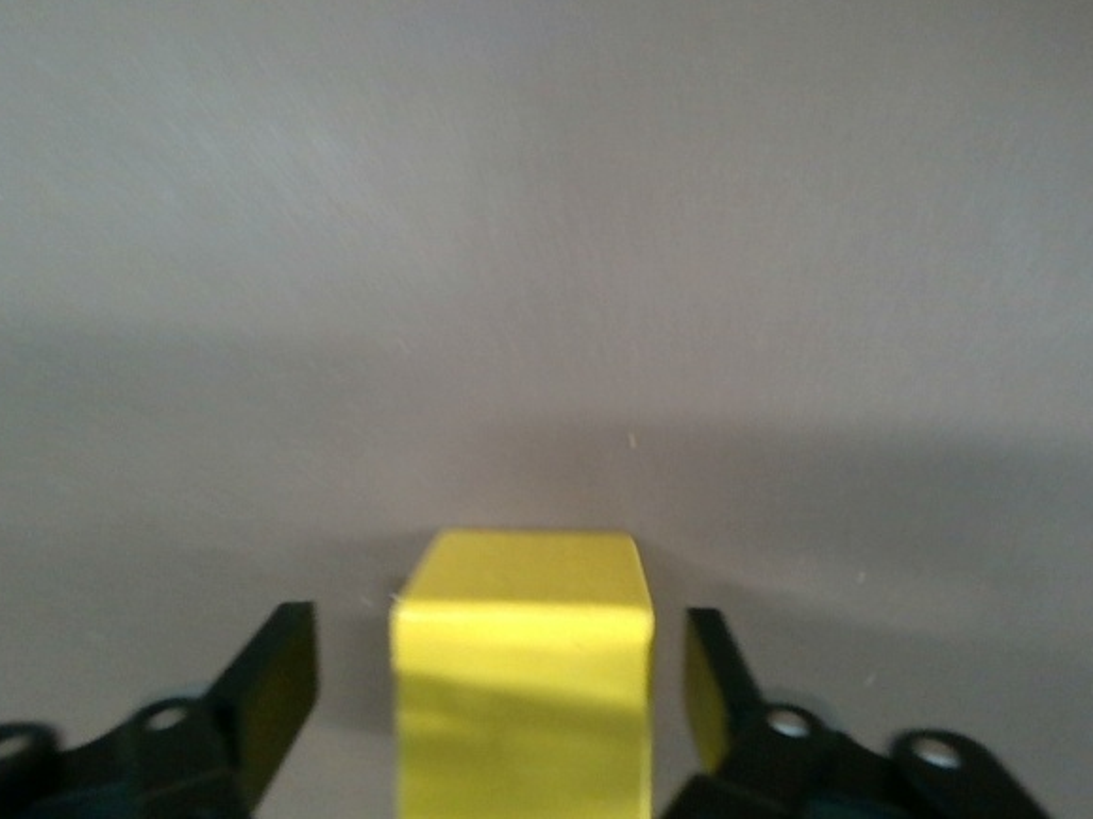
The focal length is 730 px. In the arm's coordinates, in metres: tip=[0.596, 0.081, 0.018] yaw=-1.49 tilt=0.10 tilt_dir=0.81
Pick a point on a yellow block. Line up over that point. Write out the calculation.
Yellow block: at (521, 670)
Spot straight below the gripper: (505, 634)
Offset right in the picture ≈ 0.006 m
Offset up in the picture ≈ 0.004 m
Picture right, in the arm's axes = (cos(yaw), sin(yaw)) = (cos(-1.49), sin(-1.49)) = (0.081, -0.997)
Picture up, in the arm's axes = (-sin(yaw), cos(yaw)) = (0.997, 0.081)
Move = offset right × picture right + offset up × picture up = 0.006 × (0.081, -0.997) + 0.004 × (0.997, 0.081) = (0.004, -0.006) m
Goal = tip + move = (0.596, 0.081) + (0.004, -0.006) = (0.600, 0.075) m
Distance to move = √(0.004² + (-0.006)²) = 0.007 m
Already lined up (within 0.02 m)? 0.007 < 0.02, so yes
